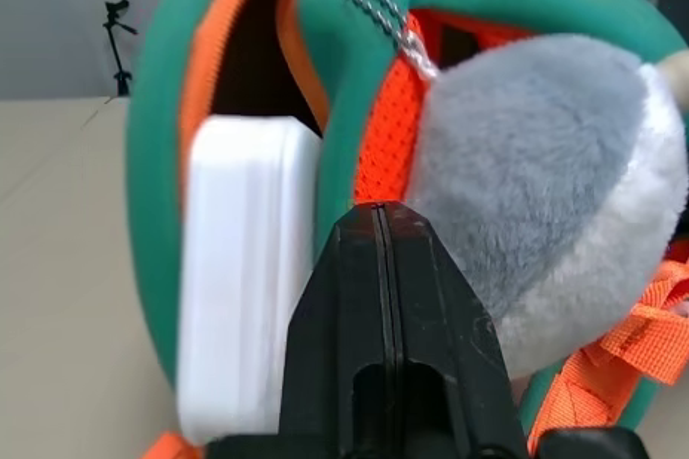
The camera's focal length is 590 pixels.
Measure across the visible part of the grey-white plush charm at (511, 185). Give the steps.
Real span ≈ 5.5 cm
Opposite edges: (415, 157), (671, 234)
Apparent span = √((671 - 415)² + (234 - 157)²) = 267 px
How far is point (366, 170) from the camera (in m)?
0.15
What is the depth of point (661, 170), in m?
0.11
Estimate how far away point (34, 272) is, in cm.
42.2
